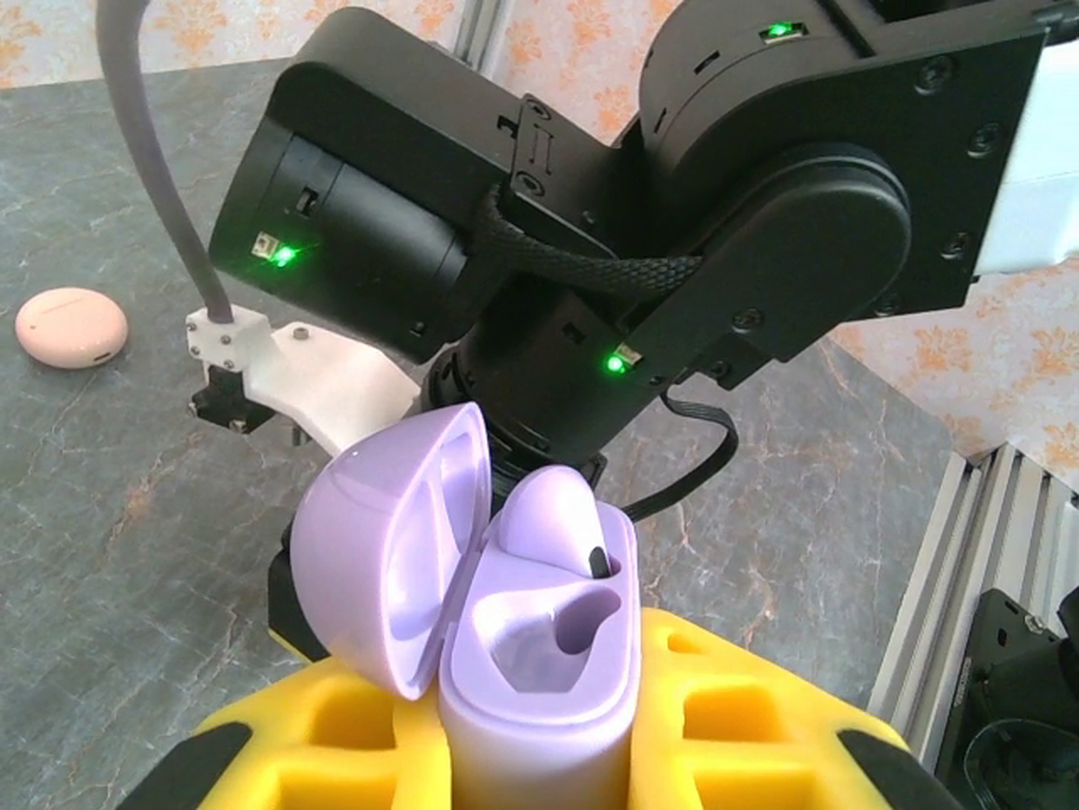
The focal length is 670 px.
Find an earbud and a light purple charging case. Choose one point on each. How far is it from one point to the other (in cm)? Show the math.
Earbud: pixel (548, 522), depth ~ 8.1 cm
Light purple charging case: pixel (410, 589), depth ~ 7.0 cm
Difference in the image plane ~ 1.6 cm
Depth difference = 8.1 - 7.0 = 1.1 cm
Straight-line distance = sqrt(difference in the image plane**2 + depth difference**2) = sqrt(1.6**2 + 1.1**2) = 1.9 cm
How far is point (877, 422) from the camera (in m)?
0.59
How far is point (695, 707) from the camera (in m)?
0.07
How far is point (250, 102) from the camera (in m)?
0.56
